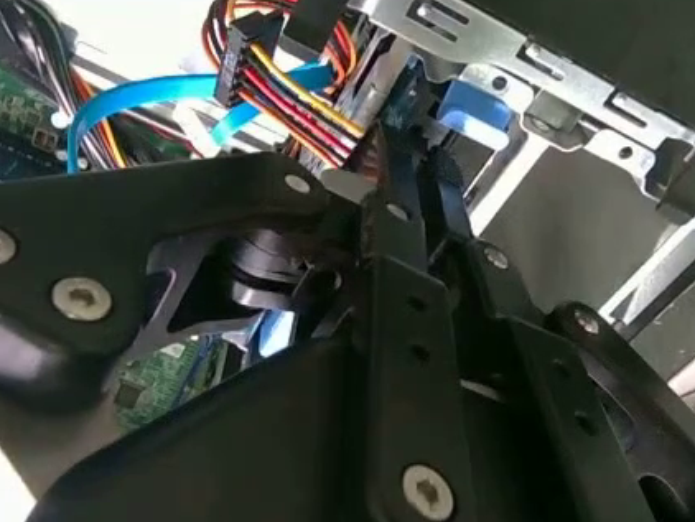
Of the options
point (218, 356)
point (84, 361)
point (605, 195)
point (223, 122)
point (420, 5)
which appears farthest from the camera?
point (218, 356)

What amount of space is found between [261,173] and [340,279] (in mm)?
22

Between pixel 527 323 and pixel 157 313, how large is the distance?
61 millimetres

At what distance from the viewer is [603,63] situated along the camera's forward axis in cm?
12.2

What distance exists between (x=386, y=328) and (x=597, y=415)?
0.031 meters

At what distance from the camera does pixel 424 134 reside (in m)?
0.158

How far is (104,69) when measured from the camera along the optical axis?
309mm

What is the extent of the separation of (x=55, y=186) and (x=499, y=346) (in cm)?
6.8

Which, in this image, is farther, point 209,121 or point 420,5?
point 209,121

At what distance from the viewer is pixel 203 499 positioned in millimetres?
62

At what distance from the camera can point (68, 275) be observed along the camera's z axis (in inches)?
2.88

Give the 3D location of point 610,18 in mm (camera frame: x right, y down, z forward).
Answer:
(49, -45, 117)

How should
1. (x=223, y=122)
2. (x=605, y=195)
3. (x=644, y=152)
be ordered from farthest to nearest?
(x=223, y=122) → (x=605, y=195) → (x=644, y=152)

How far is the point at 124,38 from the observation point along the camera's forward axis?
0.985 feet

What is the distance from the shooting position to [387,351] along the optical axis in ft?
0.263

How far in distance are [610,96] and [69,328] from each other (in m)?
0.113

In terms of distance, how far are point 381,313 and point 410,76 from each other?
8.5cm

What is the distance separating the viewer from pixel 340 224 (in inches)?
4.46

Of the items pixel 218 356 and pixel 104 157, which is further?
pixel 218 356

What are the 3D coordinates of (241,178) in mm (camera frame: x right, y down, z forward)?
(-17, -13, 104)

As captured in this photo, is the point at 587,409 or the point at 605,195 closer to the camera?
the point at 587,409

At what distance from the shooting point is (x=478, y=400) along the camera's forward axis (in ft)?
0.300

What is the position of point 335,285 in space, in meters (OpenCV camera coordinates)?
(-0.002, 0.004, 0.110)
